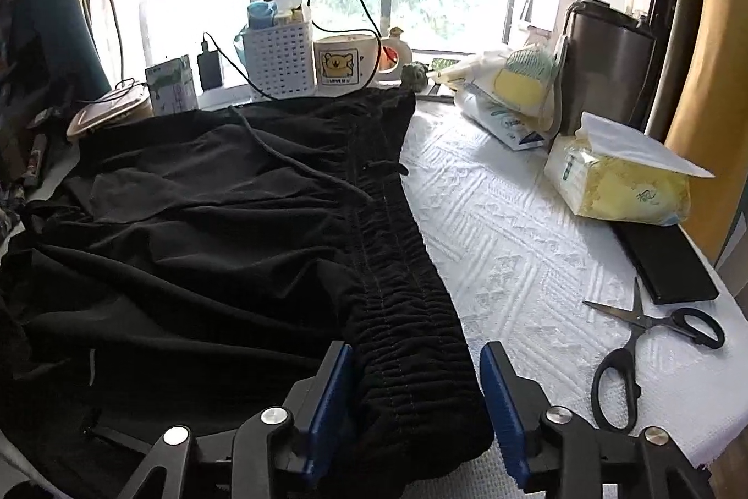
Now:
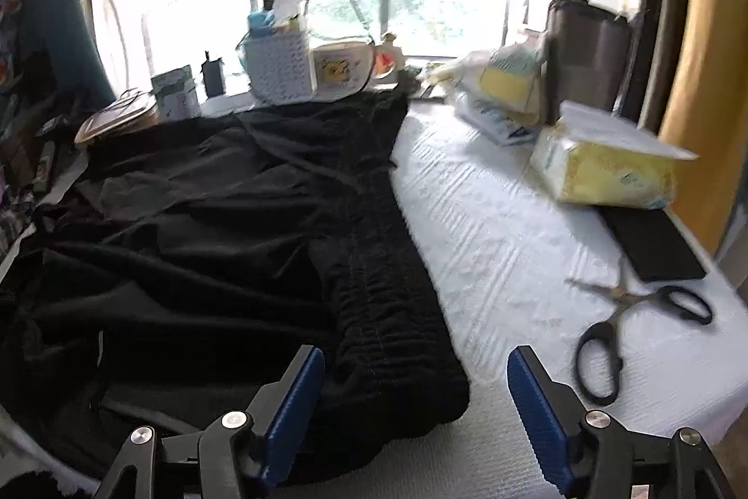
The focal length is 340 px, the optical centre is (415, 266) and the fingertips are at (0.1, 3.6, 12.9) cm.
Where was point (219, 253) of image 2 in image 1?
[218, 266]
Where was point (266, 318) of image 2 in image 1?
[273, 348]
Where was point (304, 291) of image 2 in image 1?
[314, 316]
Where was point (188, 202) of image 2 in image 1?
[184, 205]
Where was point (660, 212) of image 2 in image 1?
[674, 229]
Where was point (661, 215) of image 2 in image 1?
[675, 233]
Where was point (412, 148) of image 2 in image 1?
[420, 151]
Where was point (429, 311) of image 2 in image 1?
[455, 346]
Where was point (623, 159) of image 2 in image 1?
[642, 174]
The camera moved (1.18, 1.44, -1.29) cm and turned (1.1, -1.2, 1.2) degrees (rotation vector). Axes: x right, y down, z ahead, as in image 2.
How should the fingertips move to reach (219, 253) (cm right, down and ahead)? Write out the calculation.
In image 1: (218, 266)
Lens distortion: too large to triangulate
Estimated depth ≈ 16.9 cm
Right of the camera ≈ -11.1 cm
Down from the camera ≈ -0.7 cm
From the fingertips = (right, down, depth) - fingertips = (-11.1, -0.7, 16.9) - (0.1, 3.6, 12.9) = (-11.2, -4.3, 4.0) cm
Is that point where the fingertips would close? no
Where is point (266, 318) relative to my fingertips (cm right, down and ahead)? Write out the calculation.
In image 1: (273, 348)
Lens distortion: small
With the camera's turn undone = (273, 348) rotated by (-1.1, 1.2, -1.2) degrees = (282, 357)
Disparity in y = 357 - 318 = 39 px
Pixels from centre = 357 - 266 = 91 px
Depth = (focal length * move down - pixels from centre * move ahead) / disparity = (340 * 1.44 - 91 * (-1.29)) / 39 = (489.6 - (-117.39)) / 39 = 606.99 / 39 = 15.6 cm
Right of the camera ≈ -7.4 cm
Down from the camera ≈ 2.6 cm
From the fingertips = (right, down, depth) - fingertips = (-7.4, 2.6, 15.6) - (0.1, 3.6, 12.9) = (-7.5, -1.0, 2.7) cm
Is that point where the fingertips would close? no
